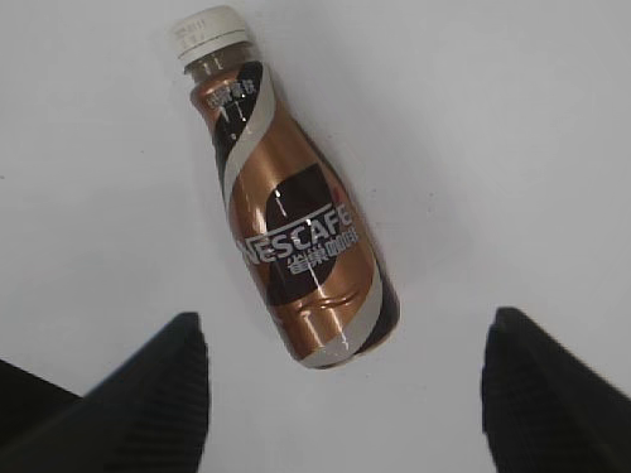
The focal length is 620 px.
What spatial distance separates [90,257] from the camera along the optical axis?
0.319 meters

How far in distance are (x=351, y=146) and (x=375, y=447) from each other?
0.165 metres

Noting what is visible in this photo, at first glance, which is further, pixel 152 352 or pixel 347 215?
pixel 347 215

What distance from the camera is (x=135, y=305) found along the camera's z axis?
0.325m

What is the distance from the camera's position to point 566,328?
33.4 centimetres

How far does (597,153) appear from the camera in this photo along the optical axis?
0.314 metres

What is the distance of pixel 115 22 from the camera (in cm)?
29.5

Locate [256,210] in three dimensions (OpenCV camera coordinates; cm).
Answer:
(-2.5, -1.1, 26.6)

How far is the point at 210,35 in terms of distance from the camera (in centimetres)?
26.0

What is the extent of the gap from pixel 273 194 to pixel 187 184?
68 mm

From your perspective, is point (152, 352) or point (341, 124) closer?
point (152, 352)

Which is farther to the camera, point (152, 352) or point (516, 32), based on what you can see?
point (516, 32)

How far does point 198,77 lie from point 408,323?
0.543ft

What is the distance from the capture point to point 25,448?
0.078 m

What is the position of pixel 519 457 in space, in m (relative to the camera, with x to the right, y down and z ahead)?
(0.033, 0.035, 0.101)

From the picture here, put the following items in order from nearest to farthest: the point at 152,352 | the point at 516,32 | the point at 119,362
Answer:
1. the point at 152,352
2. the point at 516,32
3. the point at 119,362

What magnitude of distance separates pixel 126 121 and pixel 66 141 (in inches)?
1.20

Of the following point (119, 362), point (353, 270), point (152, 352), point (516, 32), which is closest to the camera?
point (152, 352)

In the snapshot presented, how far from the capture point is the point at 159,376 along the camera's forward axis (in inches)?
3.72

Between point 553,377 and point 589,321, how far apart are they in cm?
27.1

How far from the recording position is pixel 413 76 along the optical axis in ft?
0.997

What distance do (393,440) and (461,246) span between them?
0.114m

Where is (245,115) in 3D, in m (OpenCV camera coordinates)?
(-0.030, -0.052, 0.264)
